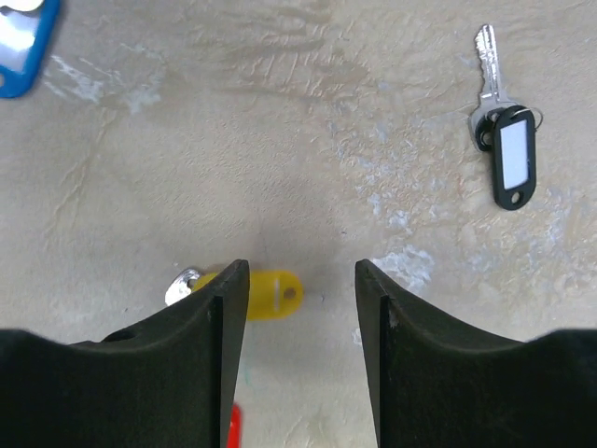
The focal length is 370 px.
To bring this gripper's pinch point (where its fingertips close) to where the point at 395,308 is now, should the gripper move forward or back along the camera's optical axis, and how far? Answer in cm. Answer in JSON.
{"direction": "back", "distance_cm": 5.7}

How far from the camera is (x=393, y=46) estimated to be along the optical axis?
0.501ft

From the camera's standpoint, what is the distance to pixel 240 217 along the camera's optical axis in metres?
0.158

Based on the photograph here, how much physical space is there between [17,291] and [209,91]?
11.5 centimetres

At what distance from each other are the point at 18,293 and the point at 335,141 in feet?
0.483

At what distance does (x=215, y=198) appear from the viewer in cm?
15.5

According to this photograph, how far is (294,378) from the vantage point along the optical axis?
179mm

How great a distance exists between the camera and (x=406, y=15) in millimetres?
151

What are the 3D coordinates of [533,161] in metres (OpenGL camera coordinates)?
(0.106, 0.031, -0.168)

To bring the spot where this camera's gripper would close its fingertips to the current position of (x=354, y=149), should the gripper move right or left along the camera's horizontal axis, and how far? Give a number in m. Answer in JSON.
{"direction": "right", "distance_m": 0.023}

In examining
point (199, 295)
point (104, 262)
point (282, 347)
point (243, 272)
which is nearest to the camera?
point (199, 295)

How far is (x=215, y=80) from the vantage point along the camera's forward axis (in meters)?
0.145

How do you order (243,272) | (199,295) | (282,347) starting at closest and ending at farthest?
(199,295) < (243,272) < (282,347)

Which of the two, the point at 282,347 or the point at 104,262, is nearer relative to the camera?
the point at 104,262

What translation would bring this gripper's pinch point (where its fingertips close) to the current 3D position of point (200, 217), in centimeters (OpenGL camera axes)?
(-4.3, 2.0, -0.6)

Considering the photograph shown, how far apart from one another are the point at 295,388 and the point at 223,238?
0.274 ft

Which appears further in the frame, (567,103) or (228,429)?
(567,103)

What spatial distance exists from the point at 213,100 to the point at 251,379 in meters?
0.128

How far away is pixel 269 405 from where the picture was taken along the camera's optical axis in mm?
180

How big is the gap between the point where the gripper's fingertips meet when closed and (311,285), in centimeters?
2.3

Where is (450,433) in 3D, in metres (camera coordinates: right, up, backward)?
(0.025, -0.034, -0.061)

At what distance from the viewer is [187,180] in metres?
0.151

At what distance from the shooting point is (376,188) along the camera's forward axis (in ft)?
0.540

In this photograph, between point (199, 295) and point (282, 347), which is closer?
point (199, 295)

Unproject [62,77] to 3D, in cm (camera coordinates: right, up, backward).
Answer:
(-9.2, 5.7, -13.6)

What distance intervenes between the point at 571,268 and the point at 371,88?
14.2cm

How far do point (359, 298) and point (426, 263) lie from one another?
54mm
